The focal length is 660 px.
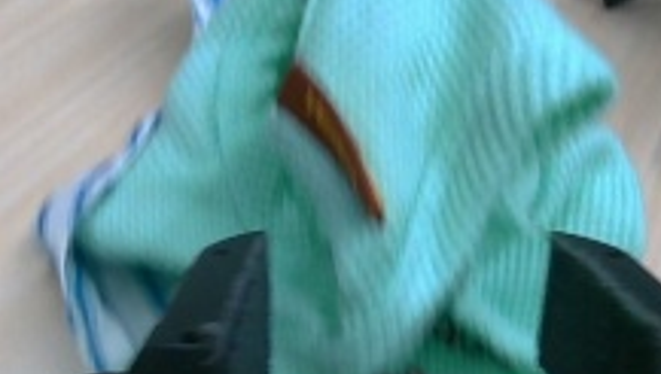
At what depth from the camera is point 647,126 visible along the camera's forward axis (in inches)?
9.38

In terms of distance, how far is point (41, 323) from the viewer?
163 millimetres

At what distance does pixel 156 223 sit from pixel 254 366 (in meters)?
0.09

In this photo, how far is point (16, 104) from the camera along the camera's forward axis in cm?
20.5

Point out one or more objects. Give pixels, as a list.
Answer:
- mint-green garment (434, 229)

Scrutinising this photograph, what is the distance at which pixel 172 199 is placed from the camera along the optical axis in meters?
0.17

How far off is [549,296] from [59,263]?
12.3 centimetres

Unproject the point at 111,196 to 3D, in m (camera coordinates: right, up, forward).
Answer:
(-0.055, -0.003, 0.168)

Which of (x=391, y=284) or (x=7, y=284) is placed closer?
(x=391, y=284)

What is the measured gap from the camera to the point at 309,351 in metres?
0.16

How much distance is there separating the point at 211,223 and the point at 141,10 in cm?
11.0

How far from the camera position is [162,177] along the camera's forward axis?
0.549 ft

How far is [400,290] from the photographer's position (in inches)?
5.74

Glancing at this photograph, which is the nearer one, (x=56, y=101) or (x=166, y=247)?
(x=166, y=247)

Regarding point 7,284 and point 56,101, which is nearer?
point 7,284

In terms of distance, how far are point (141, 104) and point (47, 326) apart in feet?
0.26

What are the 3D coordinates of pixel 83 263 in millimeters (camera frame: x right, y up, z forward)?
(-62, -19, 166)

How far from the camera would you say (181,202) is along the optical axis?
16.5cm
